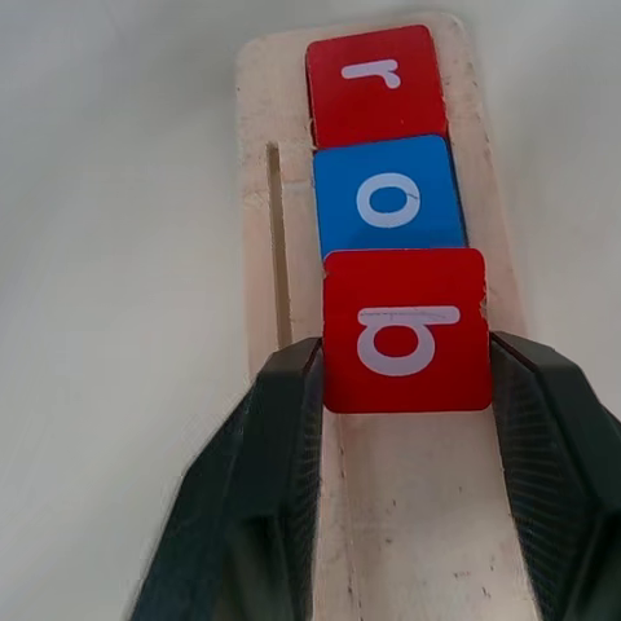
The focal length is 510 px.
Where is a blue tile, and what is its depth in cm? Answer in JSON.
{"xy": [386, 194], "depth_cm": 11.2}
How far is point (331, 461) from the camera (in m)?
0.105
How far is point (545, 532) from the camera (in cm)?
7.0
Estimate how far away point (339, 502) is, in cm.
10.2
